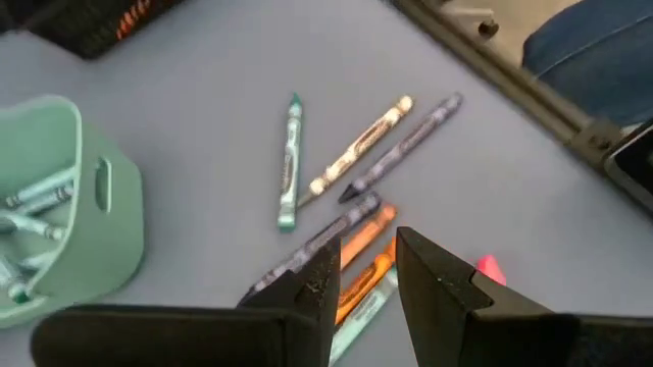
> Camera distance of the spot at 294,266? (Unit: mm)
172mm
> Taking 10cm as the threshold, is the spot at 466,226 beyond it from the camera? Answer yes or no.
yes
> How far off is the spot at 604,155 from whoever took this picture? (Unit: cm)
15.6cm
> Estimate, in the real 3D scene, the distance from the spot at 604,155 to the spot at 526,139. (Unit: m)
0.035m
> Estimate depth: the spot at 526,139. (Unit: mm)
180mm
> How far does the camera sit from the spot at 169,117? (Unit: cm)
23.3cm
